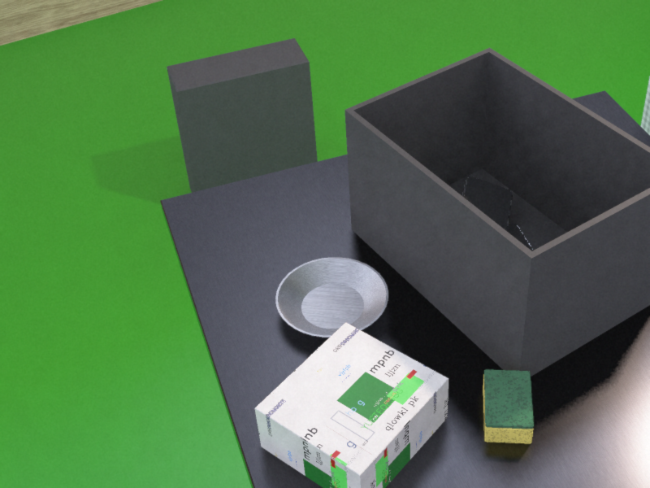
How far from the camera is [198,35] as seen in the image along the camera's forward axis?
3885 mm

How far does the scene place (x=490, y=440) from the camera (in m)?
1.22

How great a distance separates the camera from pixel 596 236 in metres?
1.20

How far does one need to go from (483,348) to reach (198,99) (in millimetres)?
1675

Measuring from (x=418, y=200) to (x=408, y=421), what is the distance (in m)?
0.31

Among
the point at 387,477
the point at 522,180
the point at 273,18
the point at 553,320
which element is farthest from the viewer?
the point at 273,18

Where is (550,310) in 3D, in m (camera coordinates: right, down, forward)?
(0.277, 0.081, 1.232)

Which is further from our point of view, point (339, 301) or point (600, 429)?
point (339, 301)

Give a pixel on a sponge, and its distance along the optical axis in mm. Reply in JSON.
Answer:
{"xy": [508, 407], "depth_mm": 1218}

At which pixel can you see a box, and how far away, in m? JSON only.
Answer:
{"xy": [353, 412], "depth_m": 1.175}

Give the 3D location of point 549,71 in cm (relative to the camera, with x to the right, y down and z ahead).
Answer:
(79.5, -60.8, 354.4)

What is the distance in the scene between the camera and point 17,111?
356.6 cm

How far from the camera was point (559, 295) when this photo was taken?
1.23 meters

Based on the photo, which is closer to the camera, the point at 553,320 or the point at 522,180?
the point at 553,320

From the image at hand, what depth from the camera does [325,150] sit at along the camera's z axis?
3.28 meters

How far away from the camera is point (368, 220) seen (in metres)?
1.47

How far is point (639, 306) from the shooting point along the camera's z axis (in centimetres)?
136.3

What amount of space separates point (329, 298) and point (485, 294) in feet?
0.82

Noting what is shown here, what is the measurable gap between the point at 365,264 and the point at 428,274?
0.344 feet
